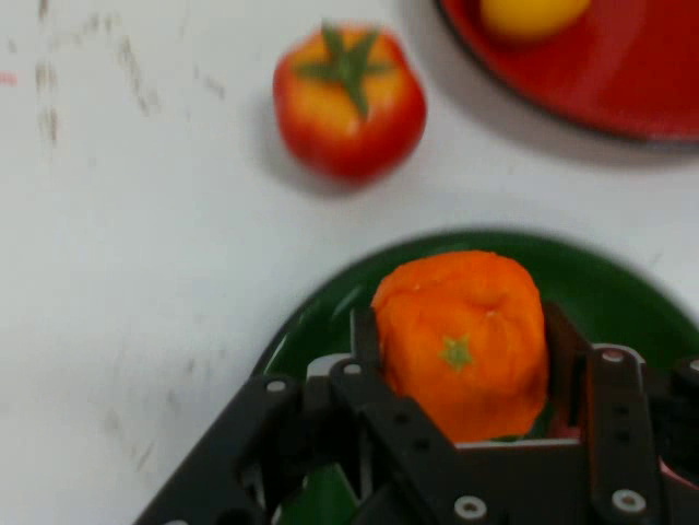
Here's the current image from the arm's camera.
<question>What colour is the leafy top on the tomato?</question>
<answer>The leafy top on the tomato is green.</answer>
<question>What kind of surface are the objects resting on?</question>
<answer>They are on a white surface with some scuffs and marks.</answer>
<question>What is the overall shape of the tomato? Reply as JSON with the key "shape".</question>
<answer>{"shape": "round"}</answer>
<question>From the camera's point of view, how much farther is the green plate at (624, 295) than the orange fruit at (463, 339) in centimeters?</question>
<answer>Around 11.2 centimeters</answer>
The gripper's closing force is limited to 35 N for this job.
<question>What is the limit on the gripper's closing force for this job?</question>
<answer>The gripper's closing force is limited to 35 N.</answer>
